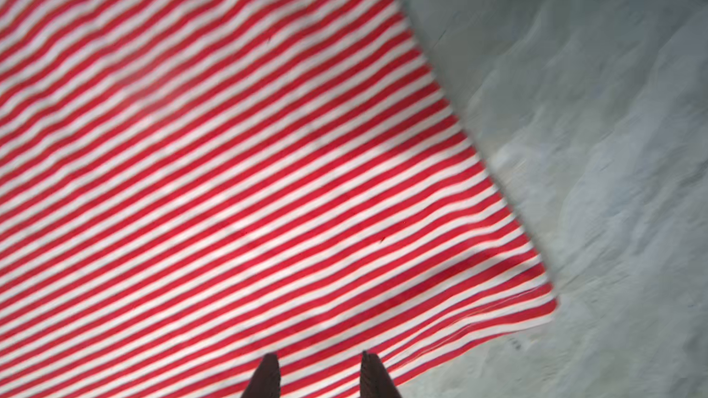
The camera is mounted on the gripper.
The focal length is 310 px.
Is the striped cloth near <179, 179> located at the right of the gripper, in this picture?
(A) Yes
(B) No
B
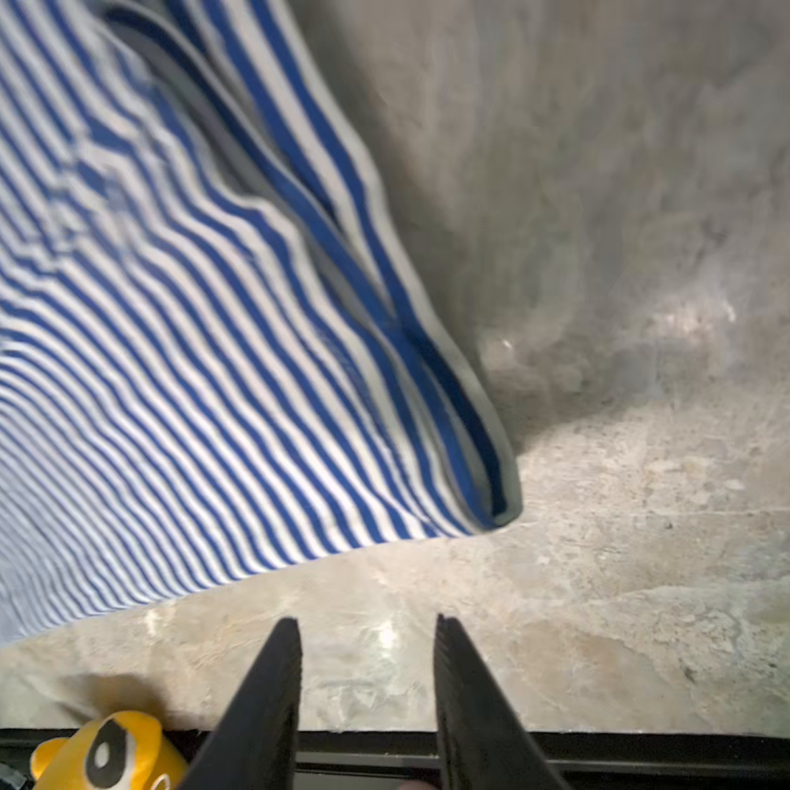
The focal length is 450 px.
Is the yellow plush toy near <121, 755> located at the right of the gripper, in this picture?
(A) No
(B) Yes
A
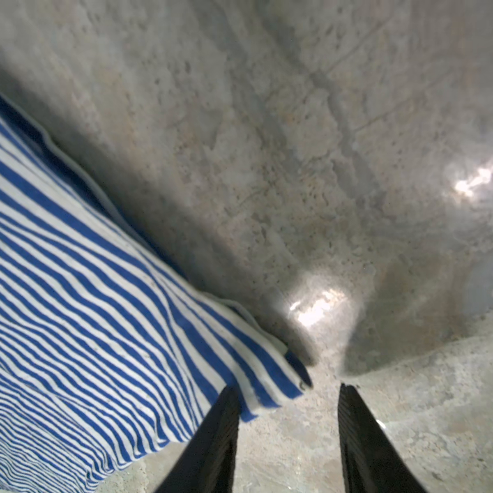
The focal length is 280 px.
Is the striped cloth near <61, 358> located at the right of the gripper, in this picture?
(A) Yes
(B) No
B
